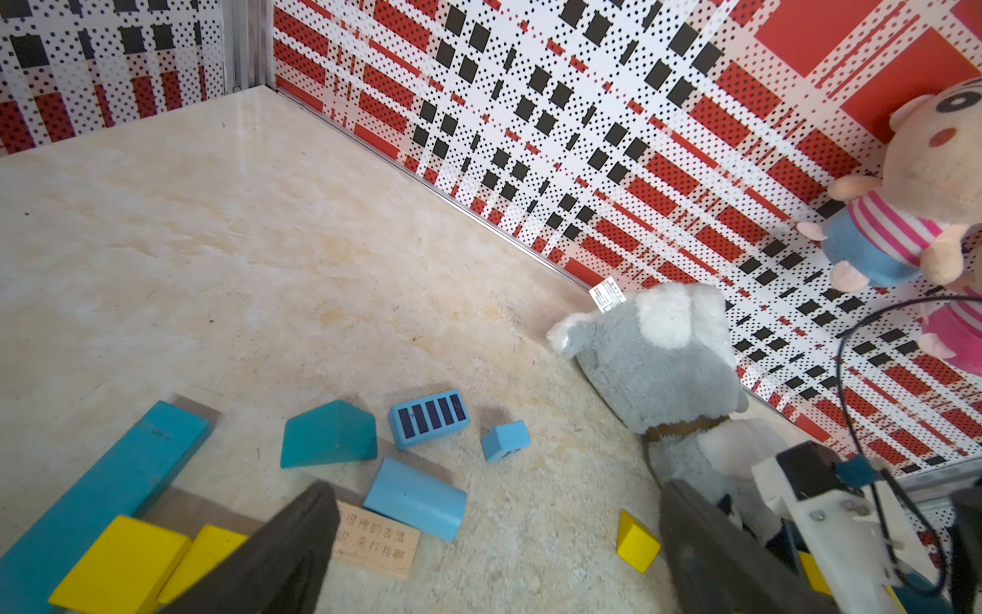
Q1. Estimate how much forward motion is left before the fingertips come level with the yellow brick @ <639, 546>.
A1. 10.7 cm

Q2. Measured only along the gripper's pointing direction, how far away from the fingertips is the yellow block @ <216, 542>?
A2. 4.1 cm

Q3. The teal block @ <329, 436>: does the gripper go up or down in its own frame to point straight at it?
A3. down

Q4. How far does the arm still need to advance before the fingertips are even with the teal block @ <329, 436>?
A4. 9.4 cm

